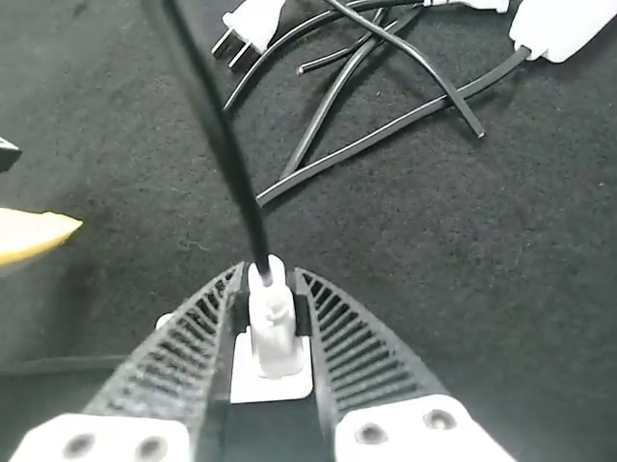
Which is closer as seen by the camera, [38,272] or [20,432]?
[20,432]

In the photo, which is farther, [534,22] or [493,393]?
[534,22]

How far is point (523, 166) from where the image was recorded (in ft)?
0.568

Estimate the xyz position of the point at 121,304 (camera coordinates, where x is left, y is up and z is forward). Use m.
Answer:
(0.068, -0.030, 0.166)

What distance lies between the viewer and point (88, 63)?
0.707 ft

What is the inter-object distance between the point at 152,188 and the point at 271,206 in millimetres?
52

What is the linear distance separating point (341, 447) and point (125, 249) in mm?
130

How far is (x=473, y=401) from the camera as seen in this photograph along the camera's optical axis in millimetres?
143

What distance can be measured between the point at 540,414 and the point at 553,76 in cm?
13.7

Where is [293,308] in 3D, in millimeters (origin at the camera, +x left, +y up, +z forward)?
(3, -23, 121)

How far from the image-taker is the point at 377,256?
16.5cm

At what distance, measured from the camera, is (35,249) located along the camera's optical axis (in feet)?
0.461

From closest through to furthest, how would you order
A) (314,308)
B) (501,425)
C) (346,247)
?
(314,308), (501,425), (346,247)

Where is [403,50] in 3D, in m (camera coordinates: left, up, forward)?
(-0.043, 0.075, 0.190)

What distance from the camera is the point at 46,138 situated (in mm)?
200

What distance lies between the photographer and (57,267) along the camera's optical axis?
17.4 centimetres

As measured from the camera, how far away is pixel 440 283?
0.520ft

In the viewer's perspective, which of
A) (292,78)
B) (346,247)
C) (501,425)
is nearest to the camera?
(501,425)

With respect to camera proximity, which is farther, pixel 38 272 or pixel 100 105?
pixel 100 105

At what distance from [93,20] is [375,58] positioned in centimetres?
14.7

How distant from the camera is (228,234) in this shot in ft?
0.569

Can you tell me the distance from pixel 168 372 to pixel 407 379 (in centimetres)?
4.8

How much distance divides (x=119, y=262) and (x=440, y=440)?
0.139 meters
